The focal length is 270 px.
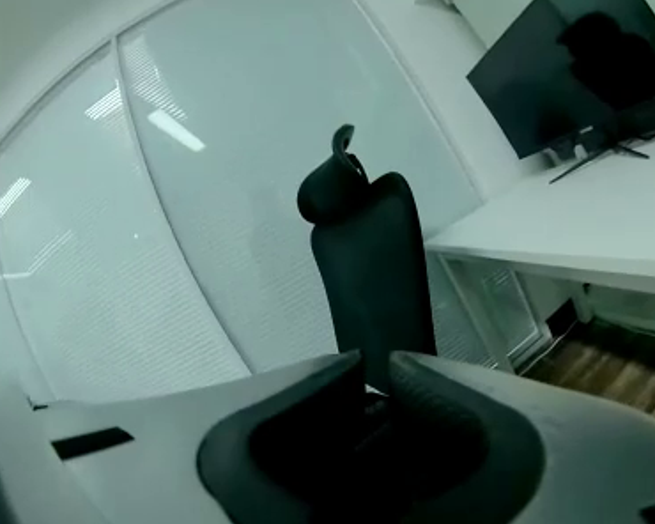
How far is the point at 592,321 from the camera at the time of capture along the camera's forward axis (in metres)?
0.926

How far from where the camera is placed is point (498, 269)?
3.467 feet

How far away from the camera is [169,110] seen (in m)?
1.000

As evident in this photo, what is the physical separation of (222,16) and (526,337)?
7.088 ft

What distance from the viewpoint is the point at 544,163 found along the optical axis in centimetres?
97.4

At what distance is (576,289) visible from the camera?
40.48 inches

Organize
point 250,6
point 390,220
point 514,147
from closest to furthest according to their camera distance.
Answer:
point 390,220
point 514,147
point 250,6

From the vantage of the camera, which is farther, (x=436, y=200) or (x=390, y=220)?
(x=436, y=200)

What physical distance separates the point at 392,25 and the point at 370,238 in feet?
3.756

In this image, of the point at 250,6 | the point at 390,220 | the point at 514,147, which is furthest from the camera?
the point at 250,6

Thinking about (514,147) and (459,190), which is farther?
(459,190)

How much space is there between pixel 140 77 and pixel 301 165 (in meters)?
0.934

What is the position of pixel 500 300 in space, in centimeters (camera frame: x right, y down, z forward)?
(76.9, 19.8, 107.0)

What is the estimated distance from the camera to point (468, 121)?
38.82 inches

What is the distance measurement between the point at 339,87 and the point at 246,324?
105.1 centimetres

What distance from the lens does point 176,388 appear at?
1067mm

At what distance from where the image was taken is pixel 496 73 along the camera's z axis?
62.3cm

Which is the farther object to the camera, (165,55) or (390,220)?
(165,55)

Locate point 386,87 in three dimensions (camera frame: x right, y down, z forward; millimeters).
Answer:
(244, -761, 995)

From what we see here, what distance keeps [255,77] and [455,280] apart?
47.36 inches

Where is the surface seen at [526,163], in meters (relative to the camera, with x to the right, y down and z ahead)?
(0.931, -0.439, 0.986)

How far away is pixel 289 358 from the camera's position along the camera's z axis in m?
1.075

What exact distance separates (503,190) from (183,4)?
1.873m
